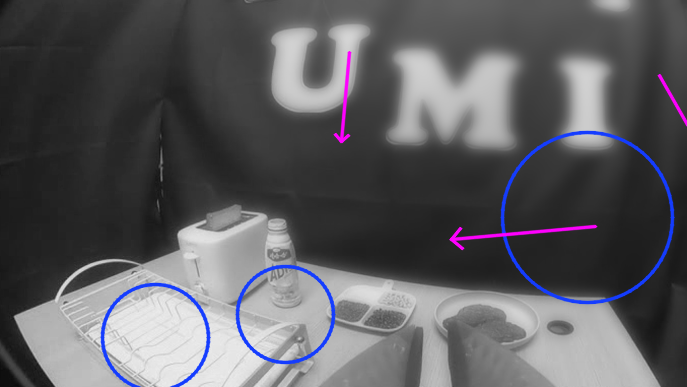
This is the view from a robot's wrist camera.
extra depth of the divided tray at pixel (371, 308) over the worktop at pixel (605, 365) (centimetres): 27
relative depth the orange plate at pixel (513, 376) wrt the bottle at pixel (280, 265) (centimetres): -54
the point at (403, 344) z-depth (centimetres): 12
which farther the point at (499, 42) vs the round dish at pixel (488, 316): point at (499, 42)
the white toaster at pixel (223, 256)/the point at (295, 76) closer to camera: white toaster at pixel (223, 256)
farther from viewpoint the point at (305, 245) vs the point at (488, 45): point at (305, 245)
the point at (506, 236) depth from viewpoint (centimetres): 81
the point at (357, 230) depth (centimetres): 94
